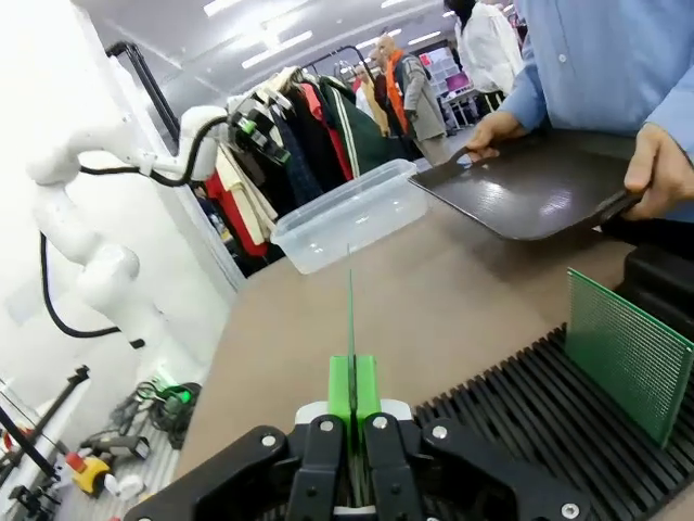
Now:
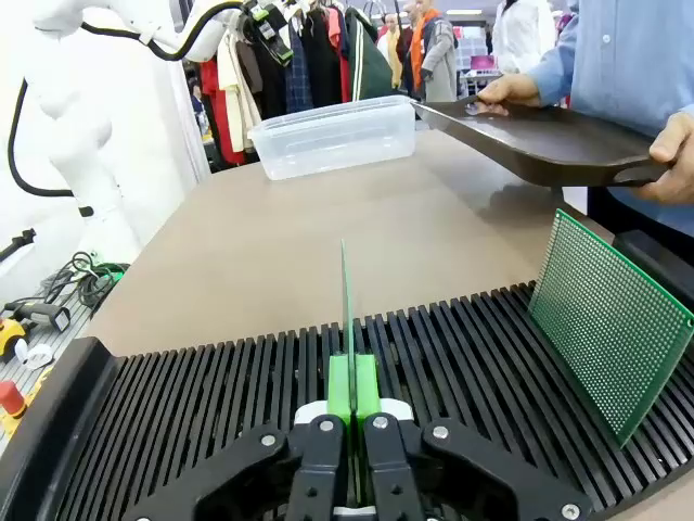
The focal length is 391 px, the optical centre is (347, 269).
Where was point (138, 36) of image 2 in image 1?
[138, 169]
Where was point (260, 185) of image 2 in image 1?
[295, 281]
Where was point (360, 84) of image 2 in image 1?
[354, 148]
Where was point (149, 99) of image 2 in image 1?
[161, 216]
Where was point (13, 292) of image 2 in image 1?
[83, 430]
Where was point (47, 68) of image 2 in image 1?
[61, 219]
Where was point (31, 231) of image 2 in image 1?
[85, 368]
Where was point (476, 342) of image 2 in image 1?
[527, 395]
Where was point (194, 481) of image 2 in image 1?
on the gripper
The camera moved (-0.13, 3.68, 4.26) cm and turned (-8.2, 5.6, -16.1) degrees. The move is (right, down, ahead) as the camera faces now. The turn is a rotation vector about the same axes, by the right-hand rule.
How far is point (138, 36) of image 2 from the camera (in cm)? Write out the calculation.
Match in image 1: (138, 169)
Lens distortion: too large to triangulate
Depth ≈ 69.3 cm
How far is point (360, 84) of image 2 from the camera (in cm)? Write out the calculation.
Match in image 1: (354, 148)
Lens distortion: too large to triangulate
Depth ≈ 165.4 cm
